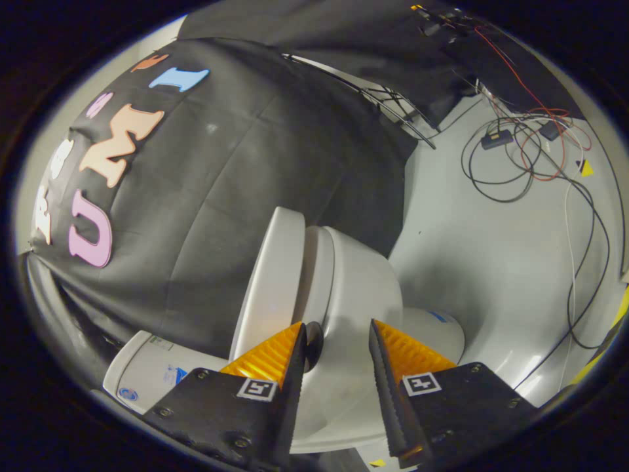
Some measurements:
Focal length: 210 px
am i right that pixel (327, 192) is further from camera than the floor seen at (488, 262)
Yes.
Depth to pixel (168, 222), please.
24.1 in.
Is pixel (164, 316) farther from the camera than pixel (479, 209)?
Yes.
What's the range from the camera to the black cloth wall seen at (206, 196)?
24.7 in.
What distance is pixel (331, 220) from the camera at?
27.9 in.
